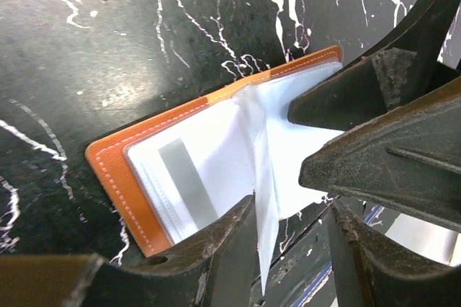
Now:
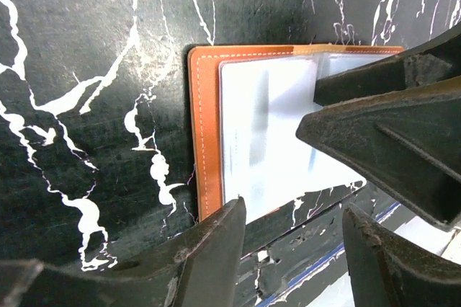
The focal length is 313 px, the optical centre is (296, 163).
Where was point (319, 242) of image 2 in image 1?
[309, 262]
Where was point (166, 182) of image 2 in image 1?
hidden
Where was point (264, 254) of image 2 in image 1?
hidden
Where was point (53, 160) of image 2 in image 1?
out of view
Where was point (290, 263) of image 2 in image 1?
[282, 294]
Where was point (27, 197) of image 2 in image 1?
out of view
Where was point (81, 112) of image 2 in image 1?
out of view
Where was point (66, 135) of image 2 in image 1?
out of view
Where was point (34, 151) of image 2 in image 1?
out of view
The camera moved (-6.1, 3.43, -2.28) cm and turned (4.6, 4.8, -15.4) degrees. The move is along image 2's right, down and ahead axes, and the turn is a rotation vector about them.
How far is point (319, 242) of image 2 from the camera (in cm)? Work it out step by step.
In image 1: (309, 262)
Lens distortion: small
Corrected for the turn = (309, 262) rotated by (-4.6, -4.8, 15.4) degrees = (252, 287)
Disparity in x = 252 − 319 = -67 px
Pixels from centre = 252 − 296 = -44 px
Depth = (focal length × move right − pixels from centre × move ahead) / disparity = (313 × (-6.1) − (-44) × (-2.28)) / (-67) = (-1909.3 − 100.32) / (-67) = -2009.62 / (-67) = 30.0 cm
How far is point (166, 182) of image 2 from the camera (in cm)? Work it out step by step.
In image 1: hidden, so can't triangulate
Estimated depth ≈ 14.9 cm
